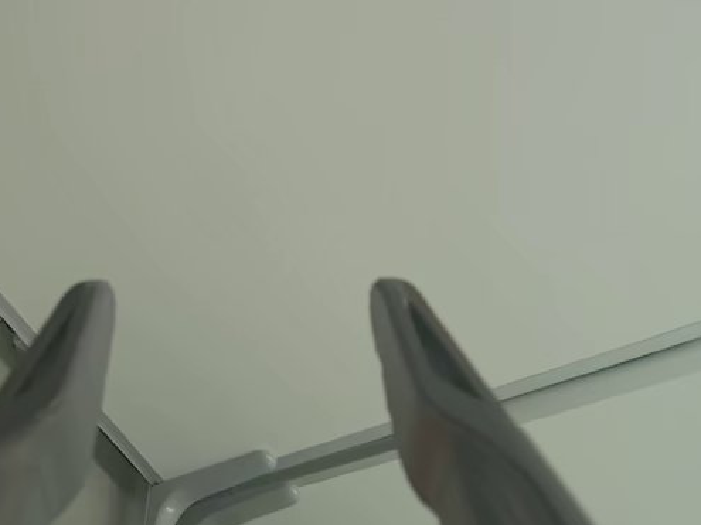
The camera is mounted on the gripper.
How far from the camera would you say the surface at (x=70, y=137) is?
The surface at (x=70, y=137) sits about 66.4 cm away.
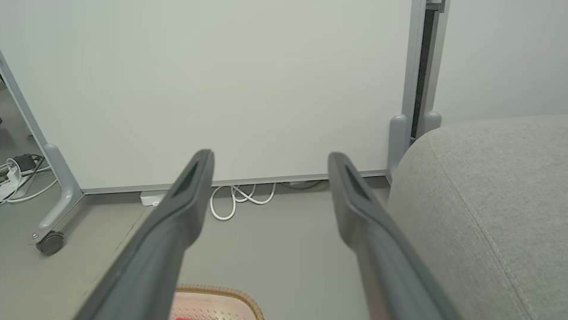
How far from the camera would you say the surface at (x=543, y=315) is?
The surface at (x=543, y=315) sits about 20.9 cm away.
